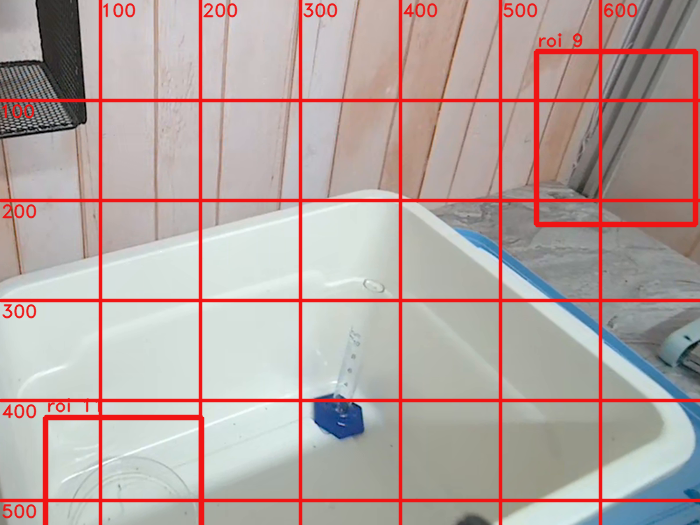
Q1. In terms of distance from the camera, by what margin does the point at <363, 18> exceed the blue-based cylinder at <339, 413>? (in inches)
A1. 3.4

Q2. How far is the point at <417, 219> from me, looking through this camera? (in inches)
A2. 18.2

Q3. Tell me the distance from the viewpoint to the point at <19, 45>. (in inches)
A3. 15.9

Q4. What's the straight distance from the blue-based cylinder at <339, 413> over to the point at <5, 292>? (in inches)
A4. 11.7

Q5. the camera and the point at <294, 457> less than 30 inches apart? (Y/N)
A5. Y

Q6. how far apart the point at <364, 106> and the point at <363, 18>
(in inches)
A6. 3.6

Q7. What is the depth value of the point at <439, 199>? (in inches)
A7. 32.5

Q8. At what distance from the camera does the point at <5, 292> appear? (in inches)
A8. 12.2

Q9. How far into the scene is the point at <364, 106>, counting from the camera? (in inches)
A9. 26.2

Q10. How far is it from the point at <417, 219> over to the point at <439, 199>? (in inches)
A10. 14.6

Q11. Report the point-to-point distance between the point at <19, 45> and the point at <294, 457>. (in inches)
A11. 14.8

